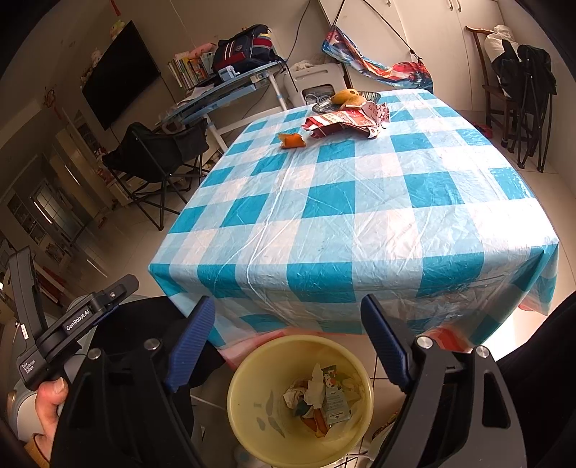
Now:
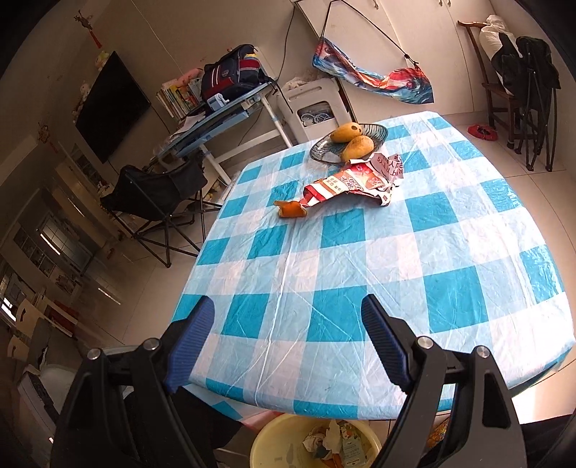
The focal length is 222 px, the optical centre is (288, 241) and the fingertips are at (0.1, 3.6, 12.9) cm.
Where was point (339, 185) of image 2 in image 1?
[335, 117]
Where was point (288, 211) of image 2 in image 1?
[290, 142]
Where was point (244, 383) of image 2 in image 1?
[237, 259]
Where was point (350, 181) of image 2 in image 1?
[345, 117]
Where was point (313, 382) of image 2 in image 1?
[307, 245]
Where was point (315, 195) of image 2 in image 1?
[315, 123]
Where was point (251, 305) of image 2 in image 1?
[251, 203]
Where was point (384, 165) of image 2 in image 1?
[374, 111]
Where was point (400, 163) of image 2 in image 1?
[387, 109]
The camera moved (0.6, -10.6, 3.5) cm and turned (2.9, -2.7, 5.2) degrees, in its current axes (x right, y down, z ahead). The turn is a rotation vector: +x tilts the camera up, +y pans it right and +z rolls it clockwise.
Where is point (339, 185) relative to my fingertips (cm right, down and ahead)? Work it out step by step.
Match in image 1: (335, 117)
Lens distortion: too large to triangulate
Depth ≈ 25.6 cm
Right of the camera ≈ 6.2 cm
Down from the camera ≈ -6.8 cm
From the fingertips = (right, down, depth) - fingertips = (6.2, -6.8, 25.6) - (0.1, 3.6, 12.9) = (6.1, -10.4, 12.7) cm
Between the fingers? no
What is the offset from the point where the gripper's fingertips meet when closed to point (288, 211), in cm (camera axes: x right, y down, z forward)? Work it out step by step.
Match in image 1: (290, 142)
Lens distortion: too large to triangulate
Depth ≈ 31.5 cm
Right of the camera = (x - centre x) · depth / focal length = (288 - 288) · 31.5 / 222 = 0.0 cm
Down from the camera = (y - centre y) · depth / focal length = (211 - 241) · 31.5 / 222 = -4.3 cm
From the fingertips = (right, down, depth) - fingertips = (0.0, -4.3, 31.5) - (0.1, 3.6, 12.9) = (-0.1, -7.9, 18.6) cm
Between the fingers? no
